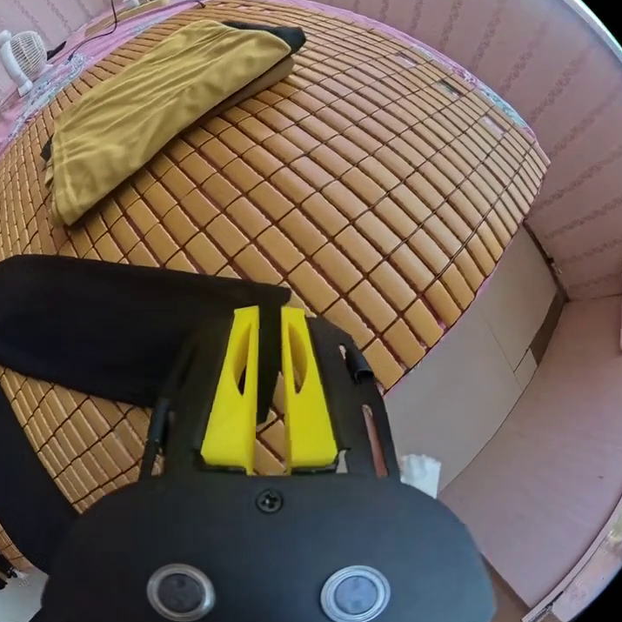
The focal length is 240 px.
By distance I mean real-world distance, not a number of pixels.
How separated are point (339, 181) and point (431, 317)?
0.145 metres

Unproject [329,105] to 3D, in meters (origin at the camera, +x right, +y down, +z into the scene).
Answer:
(0.030, -0.229, 0.218)

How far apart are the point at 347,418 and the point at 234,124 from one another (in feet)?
0.935

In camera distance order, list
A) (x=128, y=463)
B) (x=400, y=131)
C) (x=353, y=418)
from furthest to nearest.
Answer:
(x=400, y=131)
(x=128, y=463)
(x=353, y=418)

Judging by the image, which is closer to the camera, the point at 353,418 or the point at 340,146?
the point at 353,418

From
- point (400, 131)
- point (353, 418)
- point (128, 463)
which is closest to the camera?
point (353, 418)

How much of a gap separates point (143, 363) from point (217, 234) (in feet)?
0.434

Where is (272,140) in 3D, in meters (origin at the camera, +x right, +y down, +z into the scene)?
(-0.033, -0.171, 0.207)

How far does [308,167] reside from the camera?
8.11 inches

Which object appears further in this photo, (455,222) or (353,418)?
(455,222)

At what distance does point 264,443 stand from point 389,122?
34.3 cm

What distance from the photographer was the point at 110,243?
0.184 metres

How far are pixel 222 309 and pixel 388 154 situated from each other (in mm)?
221

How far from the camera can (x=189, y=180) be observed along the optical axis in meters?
0.197

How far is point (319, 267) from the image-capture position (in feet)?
0.643

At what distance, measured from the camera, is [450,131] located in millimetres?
225

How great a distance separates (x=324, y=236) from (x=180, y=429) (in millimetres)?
178

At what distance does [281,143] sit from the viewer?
0.208m

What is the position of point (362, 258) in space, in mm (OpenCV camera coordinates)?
(43, -43, 199)

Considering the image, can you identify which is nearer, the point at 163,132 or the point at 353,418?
the point at 353,418

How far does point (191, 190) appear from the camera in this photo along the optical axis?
196 millimetres

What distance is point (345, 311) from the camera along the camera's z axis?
194 millimetres

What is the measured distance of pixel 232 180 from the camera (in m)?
0.200
